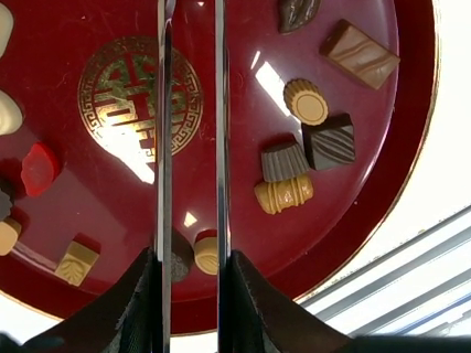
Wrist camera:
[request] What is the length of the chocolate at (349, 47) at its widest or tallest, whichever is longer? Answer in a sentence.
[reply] It measures roughly 3.5cm.
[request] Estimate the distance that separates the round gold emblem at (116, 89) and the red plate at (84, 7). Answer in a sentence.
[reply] They're about 4.4cm apart.
